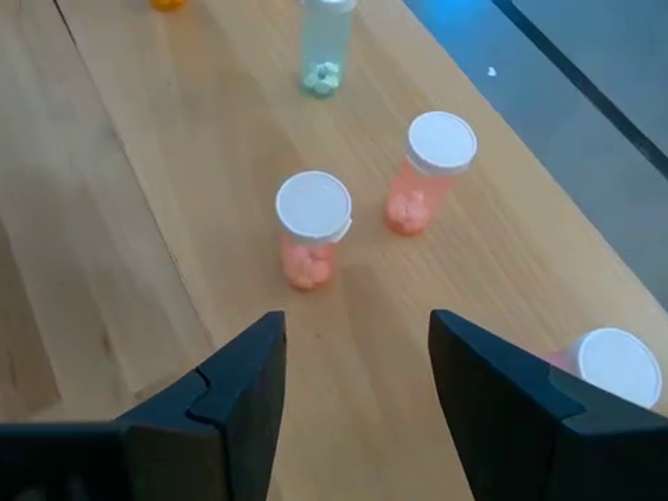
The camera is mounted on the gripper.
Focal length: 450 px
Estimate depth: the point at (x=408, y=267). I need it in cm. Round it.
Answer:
22
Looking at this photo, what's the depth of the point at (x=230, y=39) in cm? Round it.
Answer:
26
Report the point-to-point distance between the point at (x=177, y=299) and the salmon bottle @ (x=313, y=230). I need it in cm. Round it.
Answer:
23
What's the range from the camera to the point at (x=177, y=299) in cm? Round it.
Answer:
35
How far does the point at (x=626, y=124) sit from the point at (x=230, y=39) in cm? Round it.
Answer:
175
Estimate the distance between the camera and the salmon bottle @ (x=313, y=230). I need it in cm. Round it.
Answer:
15
